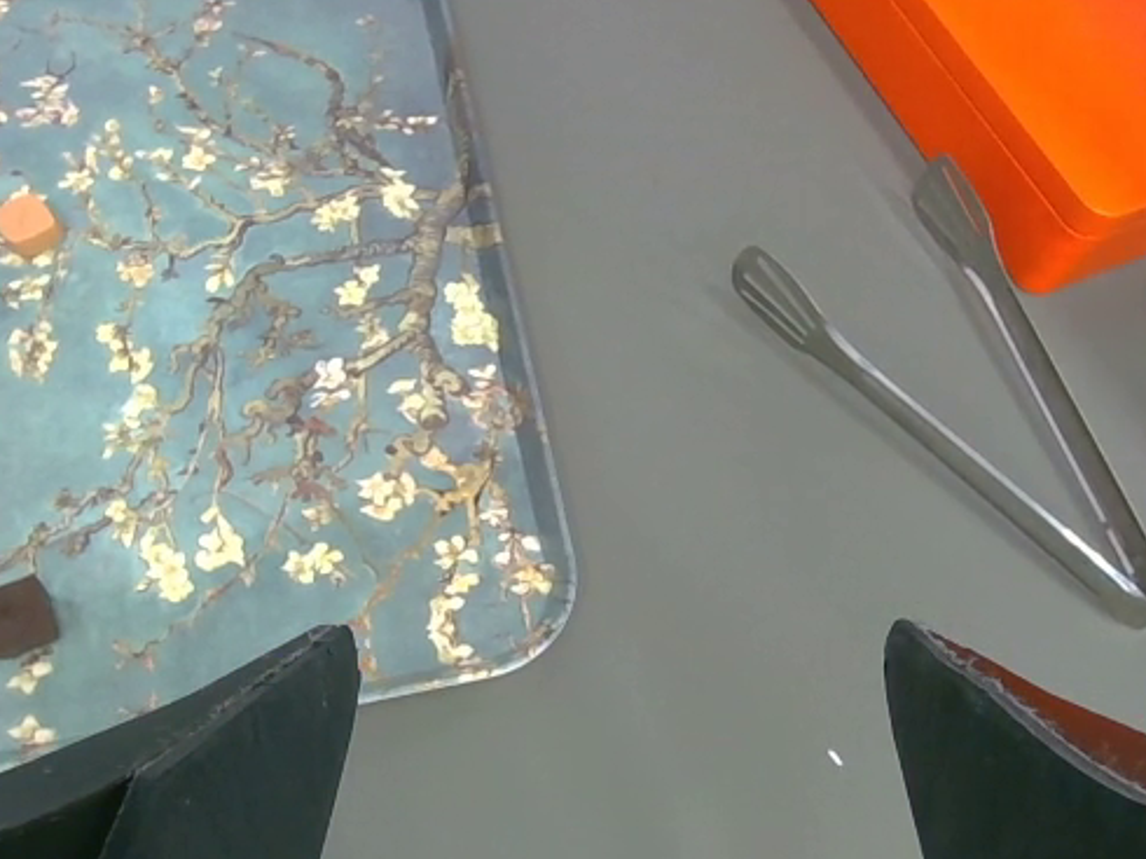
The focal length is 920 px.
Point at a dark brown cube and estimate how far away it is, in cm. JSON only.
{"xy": [10, 619], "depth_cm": 35.3}
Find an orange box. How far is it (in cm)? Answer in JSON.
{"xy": [1123, 106], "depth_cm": 48.6}
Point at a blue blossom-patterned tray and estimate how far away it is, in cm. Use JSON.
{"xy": [244, 415], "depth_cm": 41.6}
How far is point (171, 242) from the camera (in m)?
0.444
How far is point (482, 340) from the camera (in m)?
0.450
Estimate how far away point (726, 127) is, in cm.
53.3
